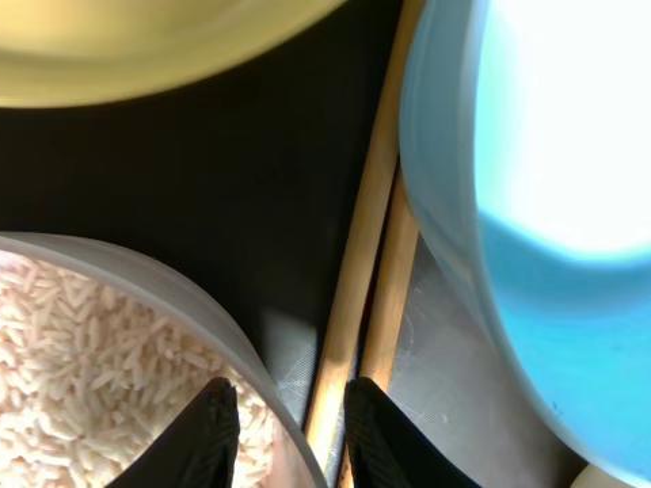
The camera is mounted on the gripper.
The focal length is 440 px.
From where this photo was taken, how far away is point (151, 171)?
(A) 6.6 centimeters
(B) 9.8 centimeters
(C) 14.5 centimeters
B
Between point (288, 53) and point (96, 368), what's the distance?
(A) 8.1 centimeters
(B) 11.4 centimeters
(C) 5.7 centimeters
A
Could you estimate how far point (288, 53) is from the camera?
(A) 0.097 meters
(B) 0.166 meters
A
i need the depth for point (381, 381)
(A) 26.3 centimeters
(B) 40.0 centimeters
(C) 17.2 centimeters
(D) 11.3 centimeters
D
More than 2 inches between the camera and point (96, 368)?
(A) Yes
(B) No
A
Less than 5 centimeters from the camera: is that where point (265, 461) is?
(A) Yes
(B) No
B
